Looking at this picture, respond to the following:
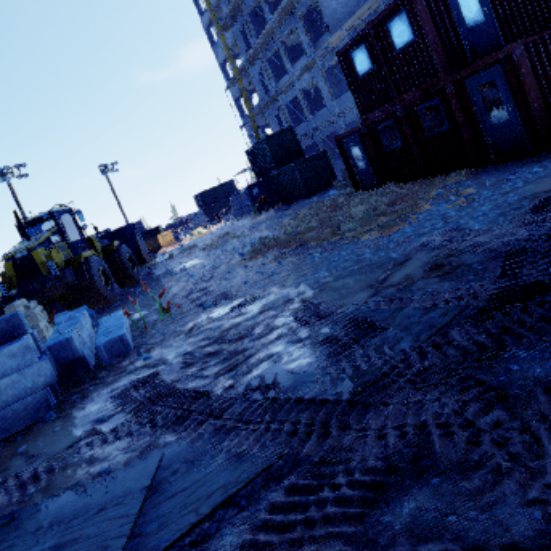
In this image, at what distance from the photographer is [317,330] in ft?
20.8

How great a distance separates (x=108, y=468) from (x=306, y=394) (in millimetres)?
1958

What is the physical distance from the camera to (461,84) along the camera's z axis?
1317 centimetres

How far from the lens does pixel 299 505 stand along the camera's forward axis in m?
3.20

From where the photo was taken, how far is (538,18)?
562 inches

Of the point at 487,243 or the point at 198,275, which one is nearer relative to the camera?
the point at 487,243

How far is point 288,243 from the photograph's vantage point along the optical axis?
48.6 feet

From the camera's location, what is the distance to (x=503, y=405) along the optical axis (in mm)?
3405

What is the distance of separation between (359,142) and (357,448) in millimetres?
16877

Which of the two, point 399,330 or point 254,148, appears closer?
point 399,330

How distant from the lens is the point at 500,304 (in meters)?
4.94

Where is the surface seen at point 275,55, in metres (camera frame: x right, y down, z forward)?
(0.01, -18.92, 42.80)

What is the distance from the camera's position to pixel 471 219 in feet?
27.9

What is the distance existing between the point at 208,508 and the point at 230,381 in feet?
8.63

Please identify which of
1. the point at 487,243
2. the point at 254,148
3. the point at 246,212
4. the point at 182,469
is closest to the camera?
the point at 182,469

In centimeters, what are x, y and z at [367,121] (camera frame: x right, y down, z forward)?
(324, -549, 1785)

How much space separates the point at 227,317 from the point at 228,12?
39.6 m

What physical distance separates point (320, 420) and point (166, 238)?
49459 mm

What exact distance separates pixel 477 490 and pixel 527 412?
0.72 metres

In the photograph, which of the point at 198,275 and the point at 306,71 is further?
the point at 306,71

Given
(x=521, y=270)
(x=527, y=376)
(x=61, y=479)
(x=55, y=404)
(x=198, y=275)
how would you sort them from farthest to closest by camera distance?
(x=198, y=275) → (x=55, y=404) → (x=521, y=270) → (x=61, y=479) → (x=527, y=376)

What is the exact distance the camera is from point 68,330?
9.90 meters

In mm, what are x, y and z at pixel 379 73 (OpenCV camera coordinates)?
(3337, -6498, 16032)
